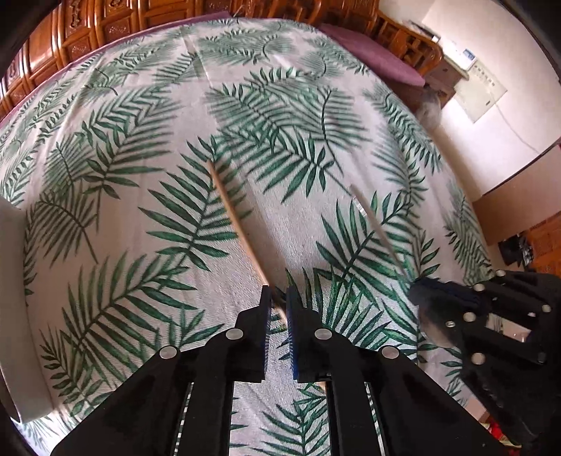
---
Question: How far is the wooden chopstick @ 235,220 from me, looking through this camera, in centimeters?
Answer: 14.3 centimetres

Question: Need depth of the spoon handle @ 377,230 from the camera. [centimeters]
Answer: 16.4 centimetres

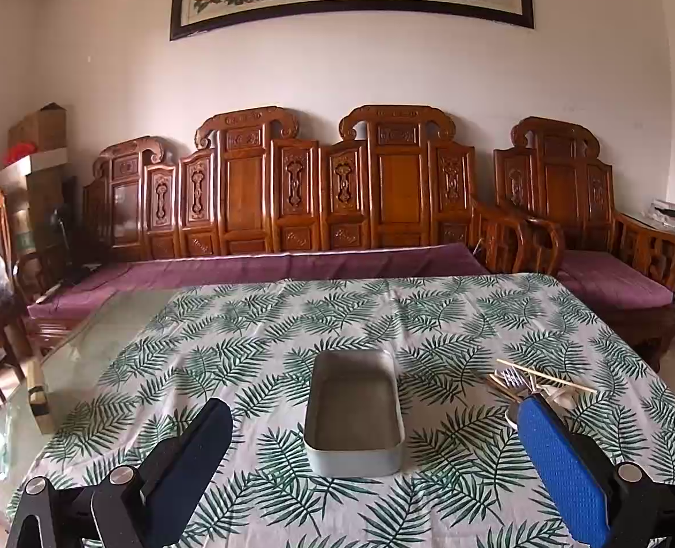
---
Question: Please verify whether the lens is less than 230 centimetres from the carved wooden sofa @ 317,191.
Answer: yep

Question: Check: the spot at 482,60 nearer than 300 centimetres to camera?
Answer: yep

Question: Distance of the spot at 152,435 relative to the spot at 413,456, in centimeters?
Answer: 38.8 centimetres

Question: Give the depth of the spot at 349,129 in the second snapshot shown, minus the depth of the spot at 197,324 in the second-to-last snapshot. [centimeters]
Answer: 138.0 centimetres

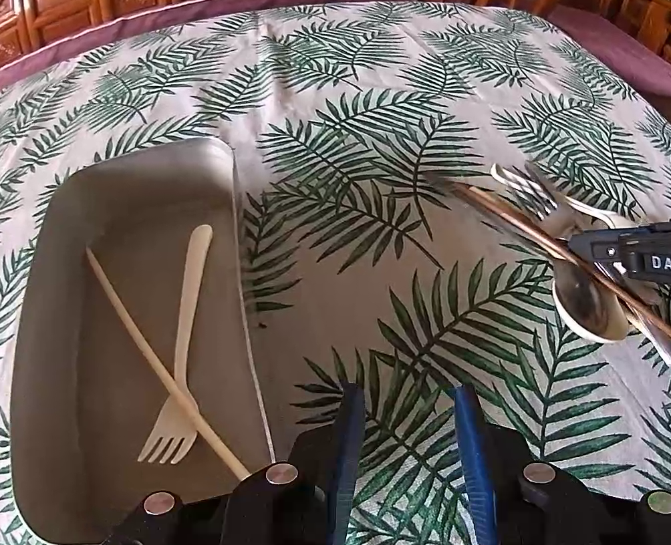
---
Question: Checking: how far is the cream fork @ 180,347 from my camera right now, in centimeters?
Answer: 20.5 centimetres

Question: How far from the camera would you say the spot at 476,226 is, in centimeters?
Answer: 25.9 centimetres

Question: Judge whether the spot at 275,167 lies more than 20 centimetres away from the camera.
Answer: yep

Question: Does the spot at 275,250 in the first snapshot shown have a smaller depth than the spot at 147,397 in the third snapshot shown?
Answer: yep

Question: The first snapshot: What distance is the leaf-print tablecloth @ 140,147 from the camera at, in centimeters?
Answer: 14.6 centimetres

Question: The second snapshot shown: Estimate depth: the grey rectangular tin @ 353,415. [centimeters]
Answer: 48.2 centimetres

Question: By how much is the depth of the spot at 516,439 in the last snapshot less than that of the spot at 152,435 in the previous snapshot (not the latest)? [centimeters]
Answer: 36.0 centimetres

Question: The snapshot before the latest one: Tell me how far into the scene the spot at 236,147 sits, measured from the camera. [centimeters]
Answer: 154.4 centimetres

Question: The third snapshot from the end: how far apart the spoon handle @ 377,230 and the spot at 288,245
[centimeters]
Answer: 7.8 centimetres

